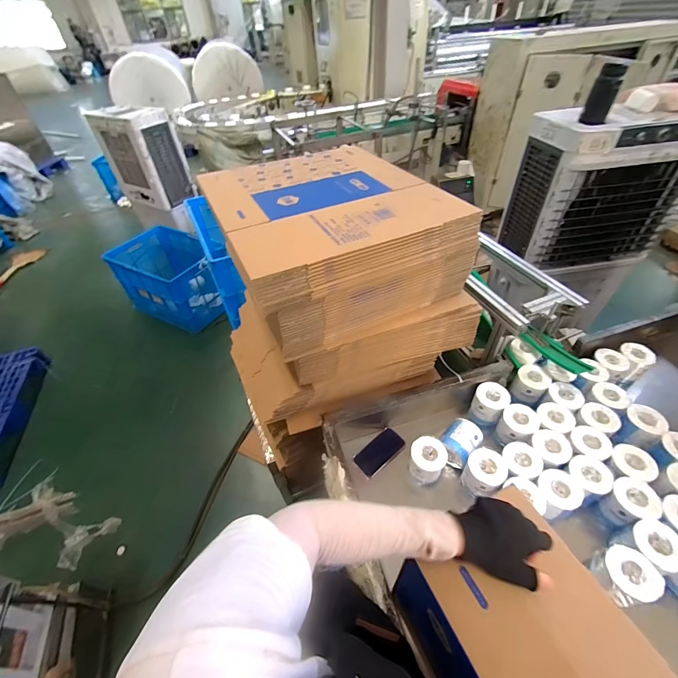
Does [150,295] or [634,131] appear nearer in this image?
[634,131]

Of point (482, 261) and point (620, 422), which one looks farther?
point (482, 261)

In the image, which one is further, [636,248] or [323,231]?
[636,248]

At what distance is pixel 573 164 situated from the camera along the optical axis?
1.349m

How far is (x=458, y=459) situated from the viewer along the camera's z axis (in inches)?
36.13

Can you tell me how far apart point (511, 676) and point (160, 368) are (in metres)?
2.063

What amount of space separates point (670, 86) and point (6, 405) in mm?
3690

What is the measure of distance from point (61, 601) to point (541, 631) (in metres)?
1.582

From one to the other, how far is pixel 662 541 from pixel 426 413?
59.1 centimetres

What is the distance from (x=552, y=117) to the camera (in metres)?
1.459

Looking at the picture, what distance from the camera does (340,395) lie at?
1.005 m

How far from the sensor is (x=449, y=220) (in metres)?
0.681

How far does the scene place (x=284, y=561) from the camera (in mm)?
296

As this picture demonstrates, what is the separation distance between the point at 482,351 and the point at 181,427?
179.3 centimetres

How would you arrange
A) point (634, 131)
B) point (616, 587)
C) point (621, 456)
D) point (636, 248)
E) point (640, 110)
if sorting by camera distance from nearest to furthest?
point (616, 587) → point (621, 456) → point (634, 131) → point (640, 110) → point (636, 248)

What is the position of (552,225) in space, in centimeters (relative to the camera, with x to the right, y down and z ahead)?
(100.6, -53.3, 154.1)

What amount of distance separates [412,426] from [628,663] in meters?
0.730

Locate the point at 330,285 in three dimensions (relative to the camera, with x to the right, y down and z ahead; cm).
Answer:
(-1.7, -10.8, 65.9)

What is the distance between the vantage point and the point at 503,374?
3.375 ft

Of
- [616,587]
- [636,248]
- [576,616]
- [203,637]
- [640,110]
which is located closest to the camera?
[203,637]

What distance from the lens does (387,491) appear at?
938 mm

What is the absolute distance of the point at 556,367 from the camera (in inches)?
41.47

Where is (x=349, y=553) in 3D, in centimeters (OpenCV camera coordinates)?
(1.3, 26.1, 39.9)
